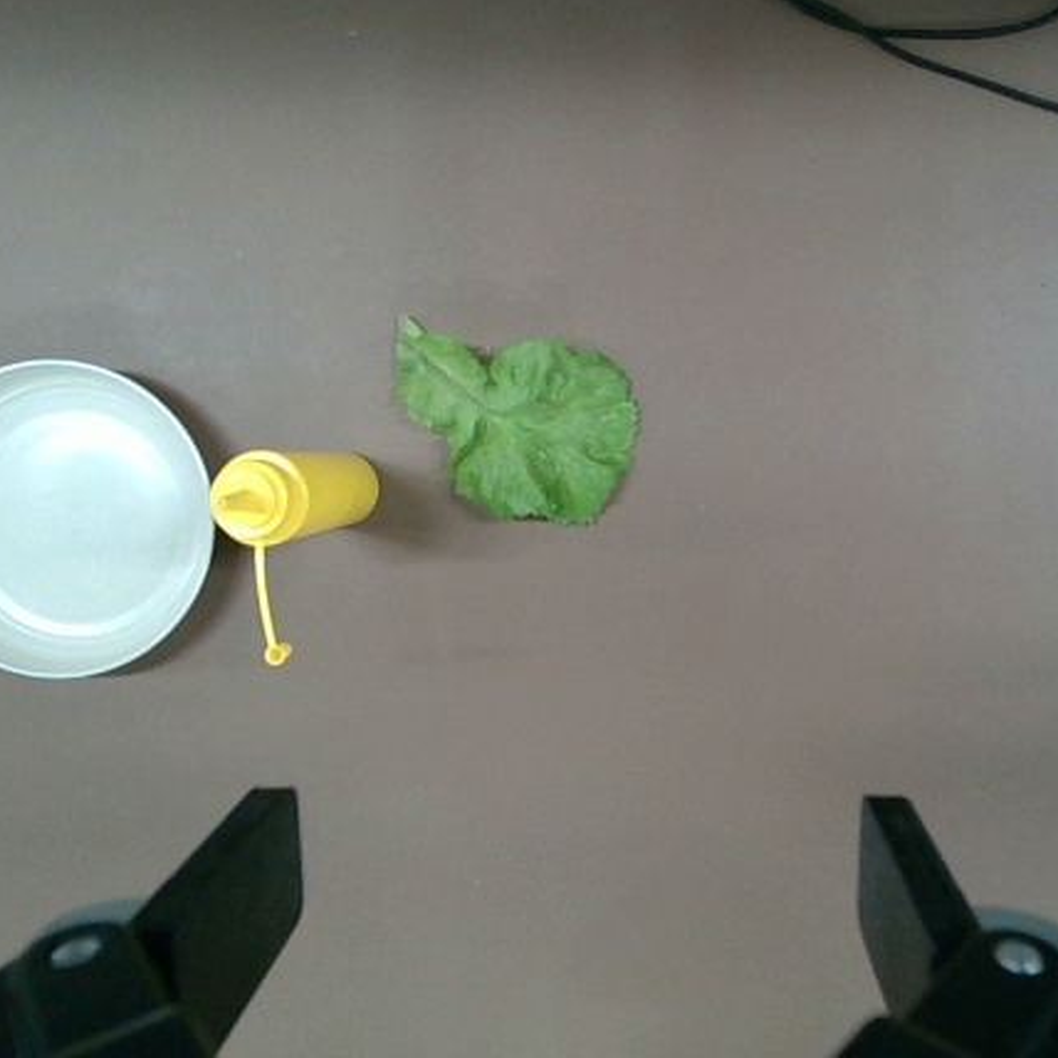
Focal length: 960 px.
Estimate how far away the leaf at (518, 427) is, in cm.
60.2
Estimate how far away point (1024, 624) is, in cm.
61.1
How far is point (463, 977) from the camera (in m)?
0.619
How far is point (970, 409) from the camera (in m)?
0.609
